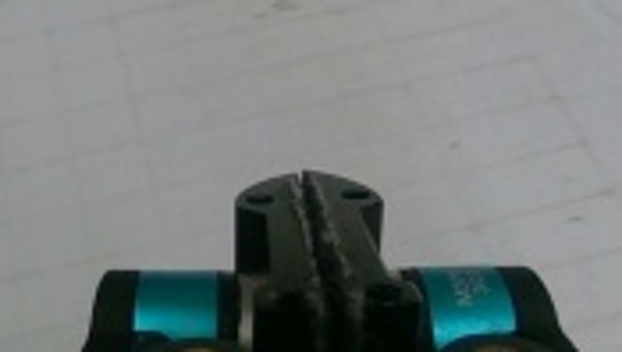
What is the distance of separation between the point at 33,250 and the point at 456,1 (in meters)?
0.180

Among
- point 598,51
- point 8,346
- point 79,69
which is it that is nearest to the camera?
point 8,346

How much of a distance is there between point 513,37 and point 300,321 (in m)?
0.243

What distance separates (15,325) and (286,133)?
108 mm

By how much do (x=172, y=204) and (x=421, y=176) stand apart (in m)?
0.082

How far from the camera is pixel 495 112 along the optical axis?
27.6cm

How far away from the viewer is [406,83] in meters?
0.280

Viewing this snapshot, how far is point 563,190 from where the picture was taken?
261 mm

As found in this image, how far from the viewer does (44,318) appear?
0.222 meters

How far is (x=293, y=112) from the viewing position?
26.9cm

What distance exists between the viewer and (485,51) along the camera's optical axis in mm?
291

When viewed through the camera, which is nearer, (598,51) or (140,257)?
(140,257)

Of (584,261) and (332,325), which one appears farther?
(584,261)

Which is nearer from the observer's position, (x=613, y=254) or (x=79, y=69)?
(x=613, y=254)

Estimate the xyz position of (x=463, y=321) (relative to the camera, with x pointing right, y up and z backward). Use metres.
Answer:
(0.015, -0.014, -0.077)

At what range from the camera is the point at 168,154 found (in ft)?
0.840

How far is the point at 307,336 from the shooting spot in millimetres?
73

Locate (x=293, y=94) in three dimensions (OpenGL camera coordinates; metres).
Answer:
(-0.007, 0.028, -0.274)

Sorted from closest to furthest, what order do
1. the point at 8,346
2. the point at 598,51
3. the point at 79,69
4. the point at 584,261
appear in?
the point at 8,346, the point at 584,261, the point at 79,69, the point at 598,51

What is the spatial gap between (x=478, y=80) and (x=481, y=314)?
0.215m

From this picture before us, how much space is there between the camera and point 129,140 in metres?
0.258

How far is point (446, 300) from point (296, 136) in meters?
0.189

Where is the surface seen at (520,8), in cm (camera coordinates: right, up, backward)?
(7.7, 6.2, -30.3)
